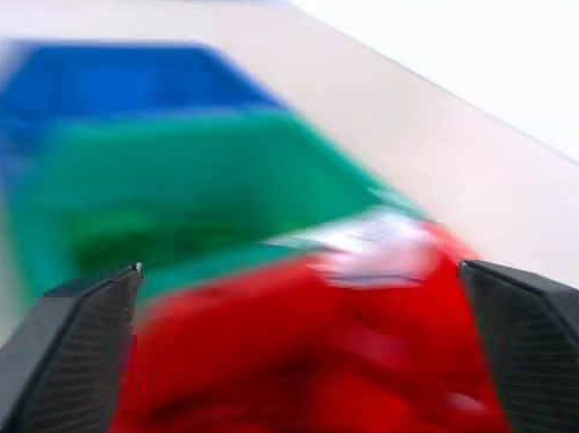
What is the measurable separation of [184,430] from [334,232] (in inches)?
4.12

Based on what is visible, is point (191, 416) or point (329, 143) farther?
point (329, 143)

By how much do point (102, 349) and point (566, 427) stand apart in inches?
2.85

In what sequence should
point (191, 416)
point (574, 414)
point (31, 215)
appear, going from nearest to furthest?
point (574, 414)
point (191, 416)
point (31, 215)

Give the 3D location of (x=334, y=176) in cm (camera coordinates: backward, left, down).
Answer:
(-27.6, -2.6, -2.4)

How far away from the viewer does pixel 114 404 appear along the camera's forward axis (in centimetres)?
7.9

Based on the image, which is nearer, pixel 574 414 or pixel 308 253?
pixel 574 414

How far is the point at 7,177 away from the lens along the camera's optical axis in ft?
0.810

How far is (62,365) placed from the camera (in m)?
0.062

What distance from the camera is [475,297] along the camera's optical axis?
0.313 feet

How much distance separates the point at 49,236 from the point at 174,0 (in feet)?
2.252

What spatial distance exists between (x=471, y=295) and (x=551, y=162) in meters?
0.505

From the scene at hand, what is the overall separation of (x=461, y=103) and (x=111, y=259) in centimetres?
53.9

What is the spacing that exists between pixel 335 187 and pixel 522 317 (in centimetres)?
20.1

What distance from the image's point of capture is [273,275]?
7.15 inches

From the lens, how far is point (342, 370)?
0.649 ft

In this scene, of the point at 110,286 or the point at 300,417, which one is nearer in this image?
the point at 110,286

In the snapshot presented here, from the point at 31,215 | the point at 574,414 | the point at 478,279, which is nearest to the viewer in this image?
the point at 574,414

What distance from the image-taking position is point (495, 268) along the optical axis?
3.57 inches

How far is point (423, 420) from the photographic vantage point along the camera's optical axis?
186 millimetres

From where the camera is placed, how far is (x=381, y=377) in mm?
195

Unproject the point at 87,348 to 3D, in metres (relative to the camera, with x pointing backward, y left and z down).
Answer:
(-0.070, 0.031, 0.020)

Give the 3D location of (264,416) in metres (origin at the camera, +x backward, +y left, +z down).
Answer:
(-0.176, 0.010, 0.077)
